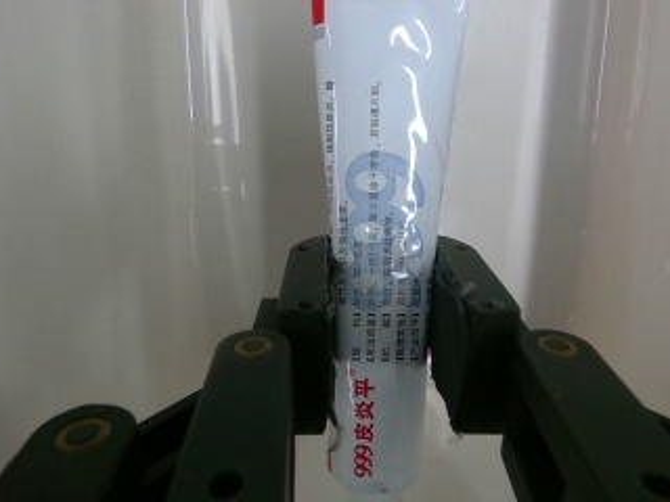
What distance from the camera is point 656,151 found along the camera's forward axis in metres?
0.17

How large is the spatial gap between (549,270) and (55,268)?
0.638ft

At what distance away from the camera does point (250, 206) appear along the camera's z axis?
17.2cm

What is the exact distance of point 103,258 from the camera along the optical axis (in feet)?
0.58

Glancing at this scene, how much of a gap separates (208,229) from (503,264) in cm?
11.7

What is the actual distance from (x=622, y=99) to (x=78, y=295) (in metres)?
0.22

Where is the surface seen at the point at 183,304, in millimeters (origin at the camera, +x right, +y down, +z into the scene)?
(-60, 21, 180)

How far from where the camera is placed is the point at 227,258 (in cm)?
17.6

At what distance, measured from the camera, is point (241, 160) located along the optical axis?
0.17m

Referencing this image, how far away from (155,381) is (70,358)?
35 millimetres

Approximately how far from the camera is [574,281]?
0.18 meters

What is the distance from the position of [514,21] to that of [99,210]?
0.17 metres

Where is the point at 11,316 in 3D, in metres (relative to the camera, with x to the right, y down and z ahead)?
(-0.127, 0.026, 0.180)

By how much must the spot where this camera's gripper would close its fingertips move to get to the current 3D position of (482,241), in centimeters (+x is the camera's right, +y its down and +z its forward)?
(4.8, -1.0, 6.7)

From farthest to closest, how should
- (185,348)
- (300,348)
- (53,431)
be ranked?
(185,348) > (300,348) > (53,431)

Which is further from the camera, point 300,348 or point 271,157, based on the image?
point 271,157

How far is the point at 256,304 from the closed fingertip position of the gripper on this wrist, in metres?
0.08

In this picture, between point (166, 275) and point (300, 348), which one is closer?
point (300, 348)

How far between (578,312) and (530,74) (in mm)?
98

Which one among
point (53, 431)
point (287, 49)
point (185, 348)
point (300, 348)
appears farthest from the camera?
point (185, 348)

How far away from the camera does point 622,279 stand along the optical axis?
0.18 m

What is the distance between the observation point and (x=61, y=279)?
177 mm

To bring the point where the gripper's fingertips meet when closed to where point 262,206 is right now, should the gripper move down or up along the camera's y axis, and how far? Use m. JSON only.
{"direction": "up", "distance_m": 0.023}

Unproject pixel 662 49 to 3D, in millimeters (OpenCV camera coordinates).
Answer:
(121, -75, 165)

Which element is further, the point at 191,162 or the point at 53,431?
the point at 191,162

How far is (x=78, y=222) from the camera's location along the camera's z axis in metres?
0.17

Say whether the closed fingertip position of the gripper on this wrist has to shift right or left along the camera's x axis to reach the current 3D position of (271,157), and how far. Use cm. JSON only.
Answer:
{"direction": "left", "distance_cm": 3.4}
